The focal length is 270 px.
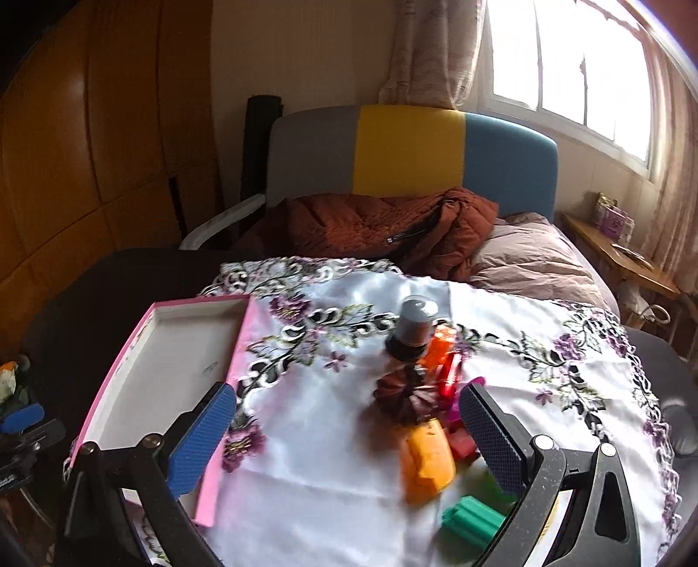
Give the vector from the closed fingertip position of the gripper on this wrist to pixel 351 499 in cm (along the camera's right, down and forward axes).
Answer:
(0.3, 12.7, 5.4)

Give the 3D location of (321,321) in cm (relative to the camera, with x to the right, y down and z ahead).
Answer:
(-3.5, 2.2, 37.0)

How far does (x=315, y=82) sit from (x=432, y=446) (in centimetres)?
137.7

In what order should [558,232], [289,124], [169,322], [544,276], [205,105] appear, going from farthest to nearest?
[205,105] → [289,124] → [558,232] → [544,276] → [169,322]

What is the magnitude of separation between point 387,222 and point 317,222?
19.4cm

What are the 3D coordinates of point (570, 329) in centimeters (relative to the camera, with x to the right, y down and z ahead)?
(38.1, 4.2, 33.9)

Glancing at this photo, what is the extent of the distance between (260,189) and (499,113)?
114.8cm

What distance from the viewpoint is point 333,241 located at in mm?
649

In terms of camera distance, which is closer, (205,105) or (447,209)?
(447,209)

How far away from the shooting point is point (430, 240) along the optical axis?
62.5 centimetres

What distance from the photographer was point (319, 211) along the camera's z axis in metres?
0.77

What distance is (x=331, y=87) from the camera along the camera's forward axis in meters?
0.92

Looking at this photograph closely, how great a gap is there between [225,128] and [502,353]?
5.246ft

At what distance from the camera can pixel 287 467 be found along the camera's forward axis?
0.673 feet

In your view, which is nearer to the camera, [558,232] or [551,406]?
[551,406]

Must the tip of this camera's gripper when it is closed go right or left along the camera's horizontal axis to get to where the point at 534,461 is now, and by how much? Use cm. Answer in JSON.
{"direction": "right", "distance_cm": 5.4}

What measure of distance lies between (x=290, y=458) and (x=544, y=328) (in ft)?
1.34

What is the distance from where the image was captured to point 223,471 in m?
0.20

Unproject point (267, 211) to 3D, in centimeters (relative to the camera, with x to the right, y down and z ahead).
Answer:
(-33.6, -39.7, 105.0)

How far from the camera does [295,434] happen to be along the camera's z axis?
234 millimetres

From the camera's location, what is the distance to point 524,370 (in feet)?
0.95

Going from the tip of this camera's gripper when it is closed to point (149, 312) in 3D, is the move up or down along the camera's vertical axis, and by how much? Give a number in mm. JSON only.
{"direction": "up", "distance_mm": 26}

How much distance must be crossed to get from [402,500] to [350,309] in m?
0.26

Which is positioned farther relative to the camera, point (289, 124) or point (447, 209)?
point (289, 124)

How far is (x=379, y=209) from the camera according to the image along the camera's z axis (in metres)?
0.78

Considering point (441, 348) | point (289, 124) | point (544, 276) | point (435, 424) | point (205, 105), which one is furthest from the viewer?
point (205, 105)

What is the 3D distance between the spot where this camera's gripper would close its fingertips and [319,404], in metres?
0.15
